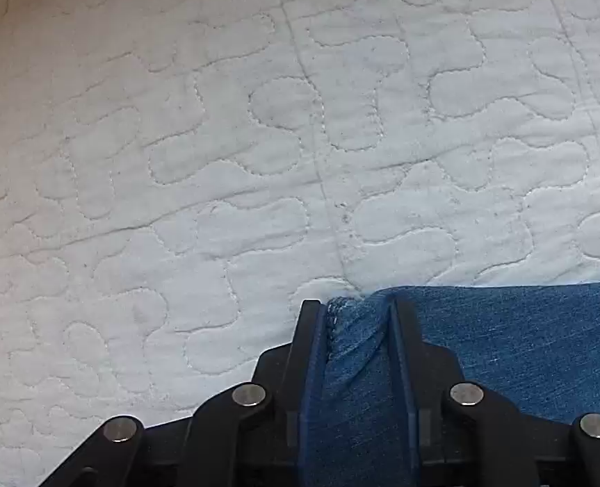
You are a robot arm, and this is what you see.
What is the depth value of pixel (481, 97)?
That's 15 centimetres.
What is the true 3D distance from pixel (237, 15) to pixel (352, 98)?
6 centimetres
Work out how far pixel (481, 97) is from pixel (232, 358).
Approximately 14 centimetres.
